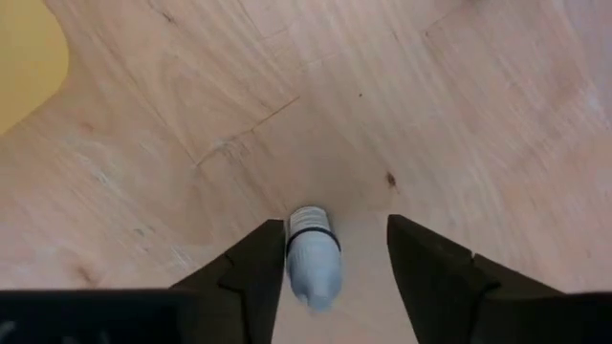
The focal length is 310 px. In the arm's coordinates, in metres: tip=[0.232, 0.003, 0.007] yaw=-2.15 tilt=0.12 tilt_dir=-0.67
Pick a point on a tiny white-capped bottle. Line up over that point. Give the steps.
Tiny white-capped bottle: pixel (313, 244)
Spot straight below the gripper: (337, 225)
Offset right in the picture ≈ -0.010 m
Offset up in the picture ≈ 0.002 m
Picture right, in the arm's axes = (cos(yaw), sin(yaw)) = (cos(-2.15), sin(-2.15)) = (-0.547, -0.837)
Picture up, in the arm's axes = (-sin(yaw), cos(yaw)) = (0.837, -0.547)
Move = offset right × picture right + offset up × picture up = -0.010 × (-0.547, -0.837) + 0.002 × (0.837, -0.547) = (0.007, 0.007) m
Goal = tip + move = (0.232, 0.003) + (0.007, 0.007) = (0.239, 0.010) m
Length of the move = √(0.007² + 0.007²) = 0.010 m
Lined up before the move (within 0.02 m)? 0.010 < 0.02, so yes
